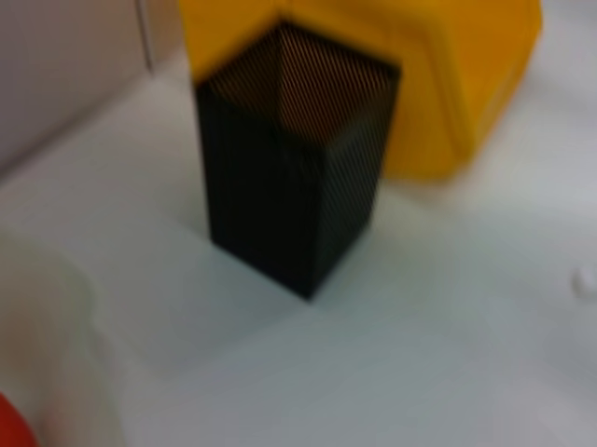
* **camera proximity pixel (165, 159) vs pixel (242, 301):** Pixel (242, 301).
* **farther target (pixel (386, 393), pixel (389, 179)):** Pixel (389, 179).
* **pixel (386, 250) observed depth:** 35 centimetres.
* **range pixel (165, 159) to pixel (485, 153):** 23 centimetres.
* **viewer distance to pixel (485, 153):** 42 centimetres.
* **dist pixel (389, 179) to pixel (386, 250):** 6 centimetres.
